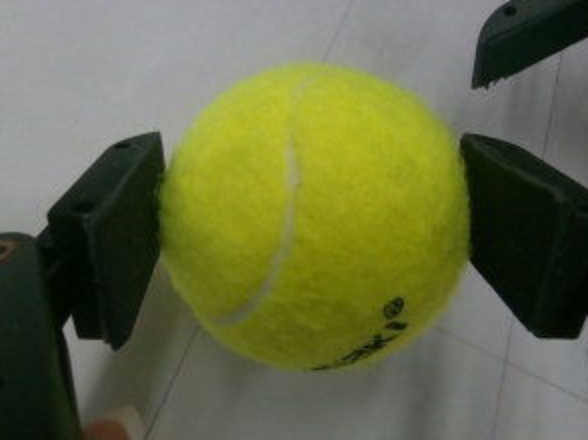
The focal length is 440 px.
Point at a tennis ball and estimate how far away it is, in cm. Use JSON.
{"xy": [313, 195], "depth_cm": 6.4}
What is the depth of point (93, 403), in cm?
10.6
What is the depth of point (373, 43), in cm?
16.7
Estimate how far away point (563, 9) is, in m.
0.111
